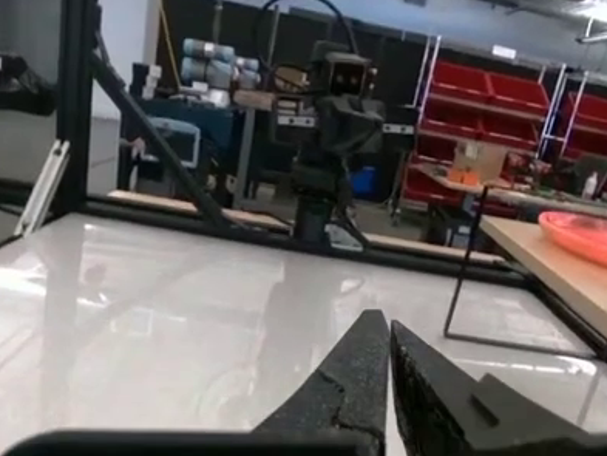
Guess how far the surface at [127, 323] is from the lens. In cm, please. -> 46.6
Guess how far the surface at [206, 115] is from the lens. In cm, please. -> 258.0
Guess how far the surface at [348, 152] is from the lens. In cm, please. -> 59.7
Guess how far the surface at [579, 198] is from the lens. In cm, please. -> 314.6
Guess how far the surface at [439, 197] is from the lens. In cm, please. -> 347.0
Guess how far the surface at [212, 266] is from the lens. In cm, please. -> 63.5
